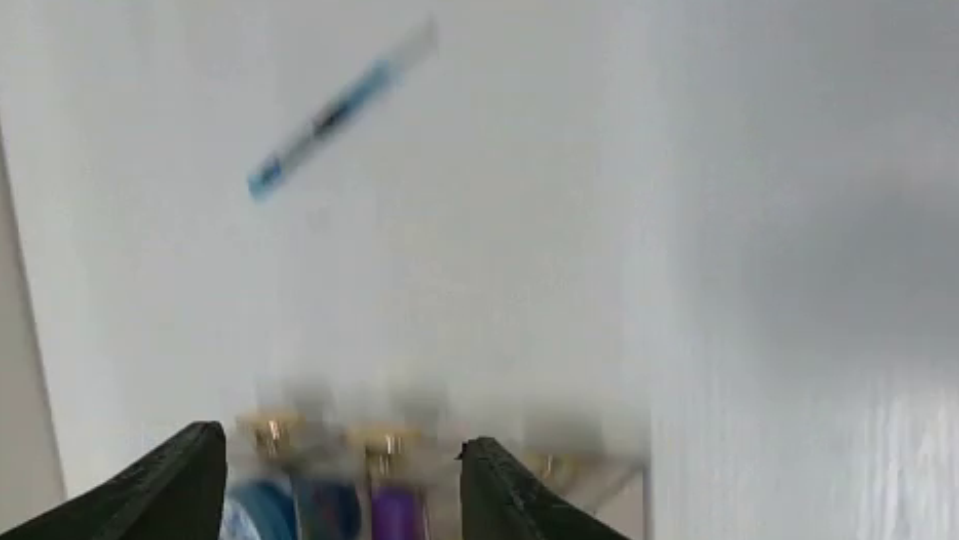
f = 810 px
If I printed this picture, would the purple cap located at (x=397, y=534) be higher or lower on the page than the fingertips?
The purple cap located at (x=397, y=534) is lower in the picture.
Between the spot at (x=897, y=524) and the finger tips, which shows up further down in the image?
In the image, the spot at (x=897, y=524) appears further down.
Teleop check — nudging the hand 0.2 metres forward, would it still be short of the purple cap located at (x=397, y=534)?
No.
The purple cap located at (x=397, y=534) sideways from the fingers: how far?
The arm's lateral step to align the jaws with the purple cap located at (x=397, y=534) is 2 centimetres right.
